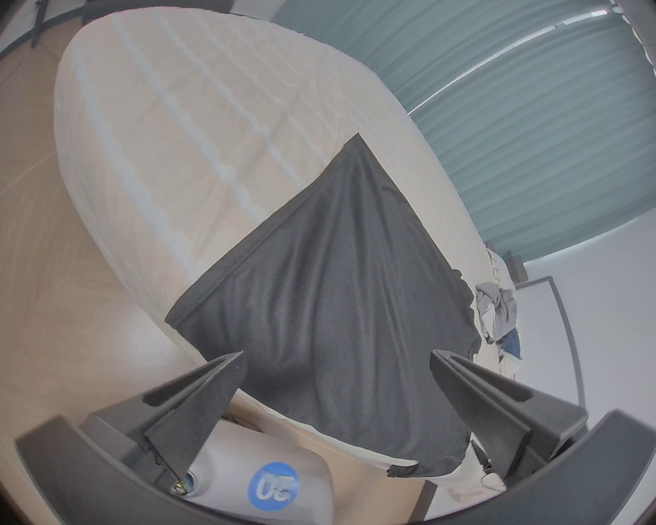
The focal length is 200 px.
What's the camera's distance to the spot at <278, 169>? A rough figure will do.
Answer:
approx. 22 cm
depth of the spot at <318, 396>
A rough figure will do.
Answer:
approx. 17 cm
Could you tell me how far apart the spot at <250, 222> and the spot at <496, 187> really are? A rough figure will do.
Answer:
approx. 186 cm
Which of these is closer to the viewer: the spot at <496, 187> or the spot at <379, 395>?
Answer:
the spot at <379, 395>
Tell me the distance from the viewpoint to the spot at <250, 222>. A rough figure will do.
Answer:
approx. 18 cm
Say the depth of the spot at <496, 225>. A rough figure will do.
Answer:
approx. 140 cm
